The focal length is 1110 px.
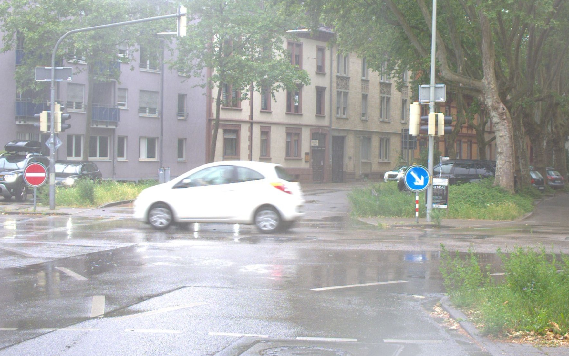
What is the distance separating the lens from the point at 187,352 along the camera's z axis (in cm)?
852

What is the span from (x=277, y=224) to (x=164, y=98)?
46.7m

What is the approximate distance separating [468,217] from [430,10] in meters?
13.6

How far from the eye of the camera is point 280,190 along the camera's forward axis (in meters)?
22.6

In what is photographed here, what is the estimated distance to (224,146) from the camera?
2663 inches

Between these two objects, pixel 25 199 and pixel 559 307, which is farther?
pixel 25 199

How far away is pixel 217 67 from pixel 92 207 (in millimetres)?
40426

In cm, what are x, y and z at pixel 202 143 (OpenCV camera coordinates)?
(-531, -223, 7184)

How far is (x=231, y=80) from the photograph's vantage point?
219 ft

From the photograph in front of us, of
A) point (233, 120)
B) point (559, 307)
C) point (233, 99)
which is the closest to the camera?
point (559, 307)

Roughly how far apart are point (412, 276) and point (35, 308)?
1017 centimetres

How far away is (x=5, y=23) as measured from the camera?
57.0 m

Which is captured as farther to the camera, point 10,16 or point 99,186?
point 10,16

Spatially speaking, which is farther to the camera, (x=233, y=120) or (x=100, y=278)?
(x=233, y=120)

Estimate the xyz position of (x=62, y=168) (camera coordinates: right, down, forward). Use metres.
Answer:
(-6.50, -0.28, 32.46)

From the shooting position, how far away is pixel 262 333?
9.47 metres

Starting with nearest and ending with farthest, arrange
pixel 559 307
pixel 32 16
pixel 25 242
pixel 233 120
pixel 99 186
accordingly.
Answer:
pixel 559 307, pixel 25 242, pixel 99 186, pixel 32 16, pixel 233 120

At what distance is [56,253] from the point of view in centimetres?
2993

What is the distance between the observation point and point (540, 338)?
923 cm

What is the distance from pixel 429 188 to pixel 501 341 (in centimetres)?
1852

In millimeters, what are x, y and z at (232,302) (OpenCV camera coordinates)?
(-528, 1260, 11261)

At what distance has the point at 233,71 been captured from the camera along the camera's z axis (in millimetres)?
66893

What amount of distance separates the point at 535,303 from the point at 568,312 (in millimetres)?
544
